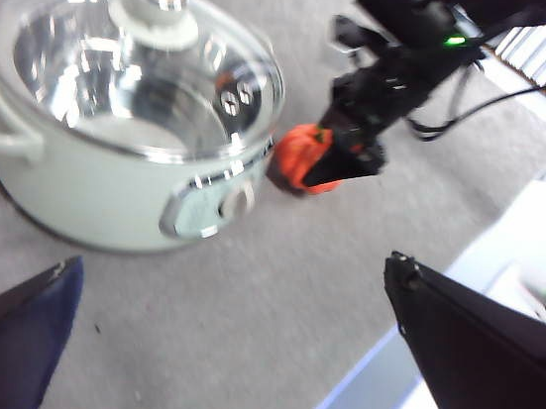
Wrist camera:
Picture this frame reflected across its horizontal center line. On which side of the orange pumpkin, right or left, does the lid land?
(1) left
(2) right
(1)
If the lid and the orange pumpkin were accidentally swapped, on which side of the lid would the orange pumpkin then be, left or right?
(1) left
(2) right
(1)
